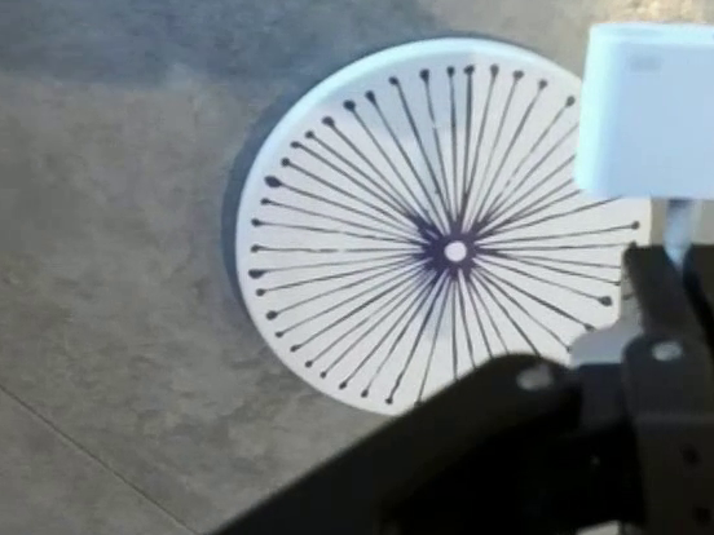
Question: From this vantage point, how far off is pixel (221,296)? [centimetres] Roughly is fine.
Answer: 24 cm

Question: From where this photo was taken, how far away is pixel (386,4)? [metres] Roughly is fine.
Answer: 0.21 m

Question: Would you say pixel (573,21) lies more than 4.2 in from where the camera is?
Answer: yes

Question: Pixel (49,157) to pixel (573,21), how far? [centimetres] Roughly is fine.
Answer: 12 cm

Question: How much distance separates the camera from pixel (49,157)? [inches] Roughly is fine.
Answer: 9 in

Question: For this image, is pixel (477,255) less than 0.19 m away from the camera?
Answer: no

